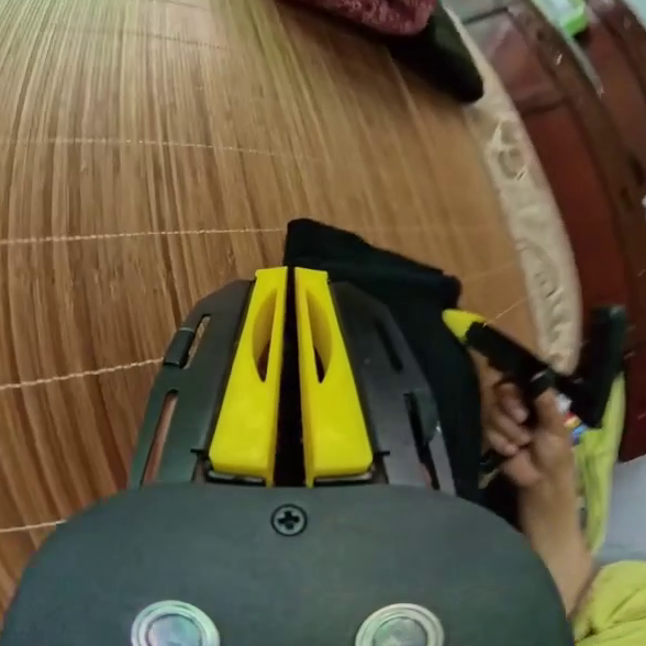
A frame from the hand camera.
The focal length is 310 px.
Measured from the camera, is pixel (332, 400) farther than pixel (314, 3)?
No.
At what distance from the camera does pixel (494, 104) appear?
58.6 cm.
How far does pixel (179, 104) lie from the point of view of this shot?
16.9 cm.
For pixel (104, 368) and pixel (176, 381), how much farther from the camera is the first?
5.5 cm.
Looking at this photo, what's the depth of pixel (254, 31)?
22.1 cm.
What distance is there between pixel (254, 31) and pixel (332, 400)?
35.1 cm.
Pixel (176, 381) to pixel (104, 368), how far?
8.9 cm.
